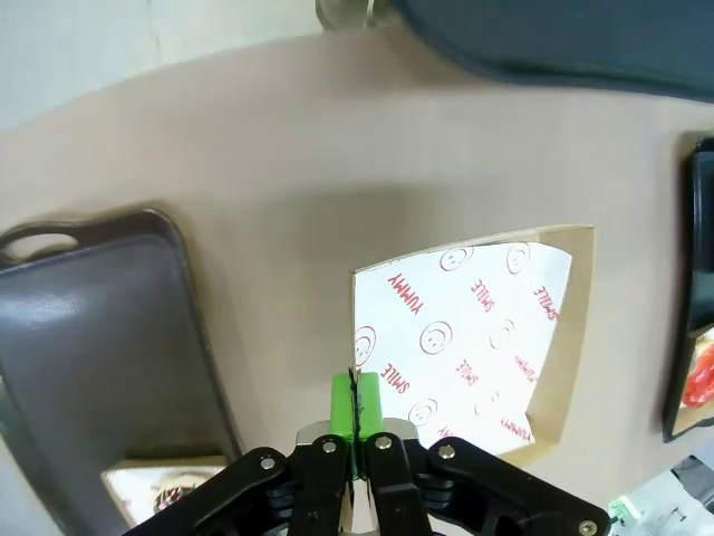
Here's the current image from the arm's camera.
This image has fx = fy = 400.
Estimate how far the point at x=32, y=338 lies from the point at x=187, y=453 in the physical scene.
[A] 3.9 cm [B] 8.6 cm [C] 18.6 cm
[C] 18.6 cm
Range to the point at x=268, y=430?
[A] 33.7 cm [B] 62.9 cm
[A] 33.7 cm
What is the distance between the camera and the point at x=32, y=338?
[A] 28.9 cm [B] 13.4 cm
[A] 28.9 cm
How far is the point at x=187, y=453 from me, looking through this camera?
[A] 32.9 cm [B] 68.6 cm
[A] 32.9 cm
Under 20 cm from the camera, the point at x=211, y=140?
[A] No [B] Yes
[A] No
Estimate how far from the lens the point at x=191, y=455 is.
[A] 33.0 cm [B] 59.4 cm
[A] 33.0 cm
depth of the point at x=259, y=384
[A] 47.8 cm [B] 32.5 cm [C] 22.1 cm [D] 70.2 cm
[B] 32.5 cm
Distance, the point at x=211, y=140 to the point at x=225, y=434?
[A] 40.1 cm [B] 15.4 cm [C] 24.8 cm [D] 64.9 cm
[C] 24.8 cm
